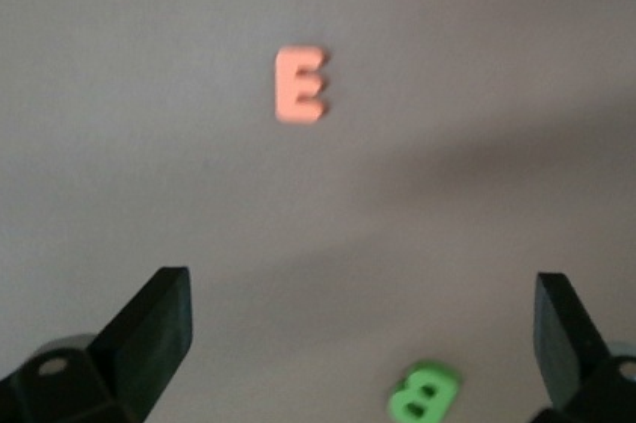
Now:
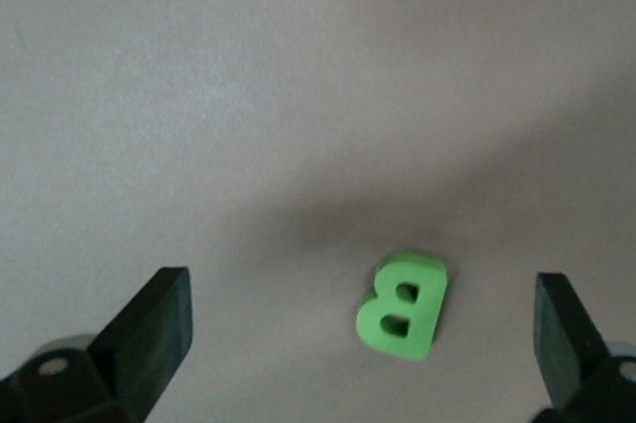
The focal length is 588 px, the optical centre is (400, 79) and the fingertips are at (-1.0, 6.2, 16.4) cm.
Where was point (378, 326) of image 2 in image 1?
[402, 409]
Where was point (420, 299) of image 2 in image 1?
[436, 397]
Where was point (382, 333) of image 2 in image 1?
[404, 413]
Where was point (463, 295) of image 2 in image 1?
[465, 398]
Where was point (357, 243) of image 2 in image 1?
[399, 350]
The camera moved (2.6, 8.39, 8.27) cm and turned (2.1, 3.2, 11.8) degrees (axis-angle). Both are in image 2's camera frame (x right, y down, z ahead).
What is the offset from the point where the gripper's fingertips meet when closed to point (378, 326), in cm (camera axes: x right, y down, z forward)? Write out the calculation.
Same point in image 1: (402, 409)
Lens distortion: small
With the camera's turn undone = (402, 409) rotated by (-2.1, -3.2, -11.8) degrees = (440, 433)
Disparity in y = 433 - 326 = 107 px
Pixels from centre = 433 - 79 = 354 px
Depth = (focal length * move down - pixels from centre * move ahead) / disparity = (588 * 8.39 - 354 * 8.27) / 107 = (4933.32 - 2927.58) / 107 = 2005.74 / 107 = 18.7 cm
Right of the camera = (x - centre x) * depth / focal length = (378 - 400) * 18.7 / 588 = -0.7 cm
Down from the camera = (y - centre y) * depth / focal length = (326 - 79) * 18.7 / 588 = 7.9 cm
From the fingertips = (right, down, depth) - fingertips = (-0.7, 7.9, 18.7) - (-1.0, 6.2, 16.4) = (0.3, 1.7, 2.3) cm
If I closed now, would that point be between the fingertips? no
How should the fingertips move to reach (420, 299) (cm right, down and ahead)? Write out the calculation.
Same point in image 1: (436, 397)
Lens distortion: small
With the camera's turn undone = (436, 397) rotated by (-2.1, -3.2, -11.8) degrees = (471, 413)
Disparity in y = 413 - 299 = 114 px
Pixels from centre = 413 - 79 = 334 px
Depth = (focal length * move down - pixels from centre * move ahead) / disparity = (588 * 8.39 - 334 * 8.27) / 114 = (4933.32 - 2762.18) / 114 = 2171.14 / 114 = 19.0 cm
Right of the camera = (x - centre x) * depth / focal length = (420 - 400) * 19.0 / 588 = 0.6 cm
Down from the camera = (y - centre y) * depth / focal length = (299 - 79) * 19.0 / 588 = 7.1 cm
From the fingertips = (right, down, depth) - fingertips = (0.6, 7.1, 19.0) - (-1.0, 6.2, 16.4) = (1.6, 0.9, 2.6) cm
If I closed now, would that point be between the fingertips? no
